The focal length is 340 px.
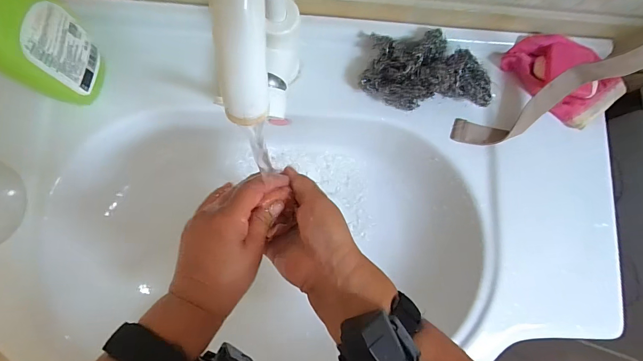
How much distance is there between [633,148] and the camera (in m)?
0.523

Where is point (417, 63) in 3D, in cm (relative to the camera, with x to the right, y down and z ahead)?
(11.7, -14.3, 41.9)

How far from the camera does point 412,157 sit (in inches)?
19.80

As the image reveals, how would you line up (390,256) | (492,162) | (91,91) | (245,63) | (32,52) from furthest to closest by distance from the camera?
(390,256) → (492,162) → (91,91) → (32,52) → (245,63)

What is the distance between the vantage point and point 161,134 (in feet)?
1.492

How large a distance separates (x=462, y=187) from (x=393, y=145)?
0.117m

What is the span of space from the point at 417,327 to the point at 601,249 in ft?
1.173

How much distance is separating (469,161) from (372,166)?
5.67 inches

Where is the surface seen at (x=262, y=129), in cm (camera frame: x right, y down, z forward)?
(-9.4, -8.2, 54.5)

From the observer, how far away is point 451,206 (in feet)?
1.542

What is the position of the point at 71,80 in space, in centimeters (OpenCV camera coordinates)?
(-27.2, -10.9, 37.3)

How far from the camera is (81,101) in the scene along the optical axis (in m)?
0.397

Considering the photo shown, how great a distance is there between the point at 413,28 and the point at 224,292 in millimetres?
392

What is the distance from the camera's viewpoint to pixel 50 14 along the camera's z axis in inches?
13.24

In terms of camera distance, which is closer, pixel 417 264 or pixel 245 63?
pixel 245 63

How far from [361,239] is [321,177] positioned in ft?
0.389

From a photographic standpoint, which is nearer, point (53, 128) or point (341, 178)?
point (53, 128)

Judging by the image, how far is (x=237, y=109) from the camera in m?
0.153

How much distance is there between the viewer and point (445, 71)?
41.7 cm

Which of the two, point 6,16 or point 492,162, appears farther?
point 492,162

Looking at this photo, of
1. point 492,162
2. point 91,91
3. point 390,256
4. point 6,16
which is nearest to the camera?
point 6,16

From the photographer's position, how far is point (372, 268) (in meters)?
0.283

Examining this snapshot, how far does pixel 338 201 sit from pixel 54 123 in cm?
39.2
